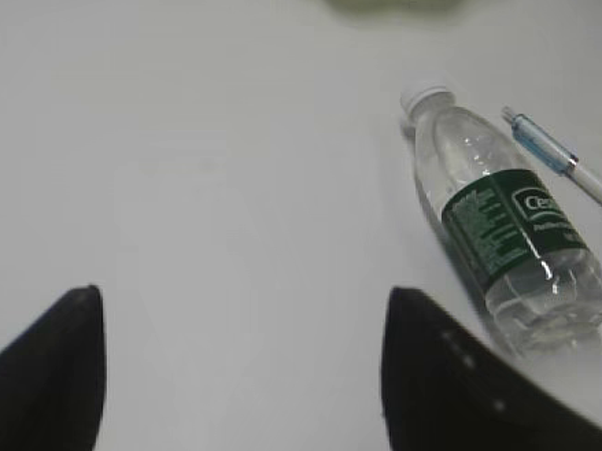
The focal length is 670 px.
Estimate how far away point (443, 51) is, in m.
0.522
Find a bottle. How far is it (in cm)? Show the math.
Location: (547, 289)
Endpoints: (451, 242), (540, 182)
Size in pixels = √((540 − 451)² + (242 − 182)²) = 107 px
Real size ≈ 5.7 cm
Depth = focal length × real size ÷ size in pixels = 670 × 5.7 ÷ 107 = 35.7 cm
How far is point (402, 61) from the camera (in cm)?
51.7
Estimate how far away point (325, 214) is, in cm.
42.6
